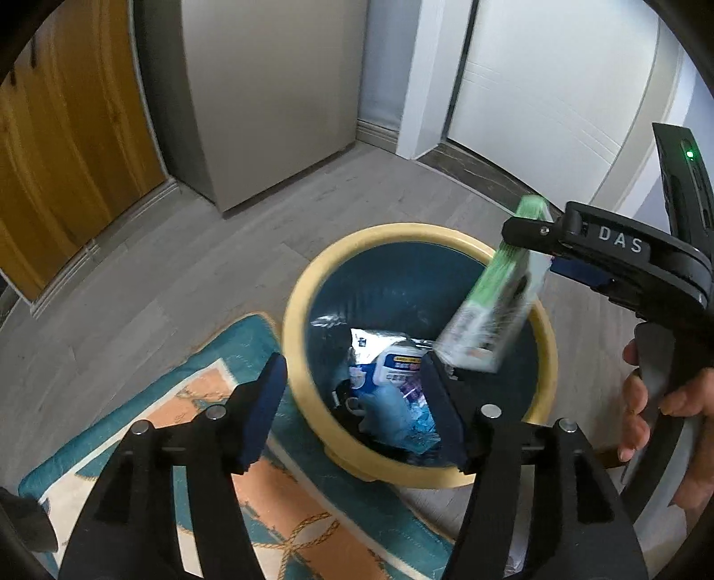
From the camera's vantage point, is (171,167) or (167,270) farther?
(171,167)

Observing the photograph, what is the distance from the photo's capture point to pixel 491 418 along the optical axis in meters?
0.07

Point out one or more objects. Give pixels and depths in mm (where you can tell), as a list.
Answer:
- blue face mask (388,412)
- trash bin (312,277): 245 mm
- grey wood-look floor (188,267): 570 mm

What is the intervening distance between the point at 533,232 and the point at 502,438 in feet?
0.39

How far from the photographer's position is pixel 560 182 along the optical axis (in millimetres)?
808

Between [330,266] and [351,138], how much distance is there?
0.80 metres

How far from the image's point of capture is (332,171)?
32.29 inches

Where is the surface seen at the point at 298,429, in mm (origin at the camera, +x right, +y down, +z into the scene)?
(-43, 107, 193)

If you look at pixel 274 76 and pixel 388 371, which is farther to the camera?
pixel 274 76

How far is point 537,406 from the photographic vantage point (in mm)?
188

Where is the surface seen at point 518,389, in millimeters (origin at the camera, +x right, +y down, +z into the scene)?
(172, 101, 236)

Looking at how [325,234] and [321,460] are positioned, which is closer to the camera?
[321,460]

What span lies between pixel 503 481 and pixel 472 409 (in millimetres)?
32

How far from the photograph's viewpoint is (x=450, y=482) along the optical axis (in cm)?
15.2

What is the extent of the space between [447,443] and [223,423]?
0.07 metres

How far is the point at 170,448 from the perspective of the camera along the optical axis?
2.33 inches

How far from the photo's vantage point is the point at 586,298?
61.7 centimetres

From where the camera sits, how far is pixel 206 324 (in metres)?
0.49
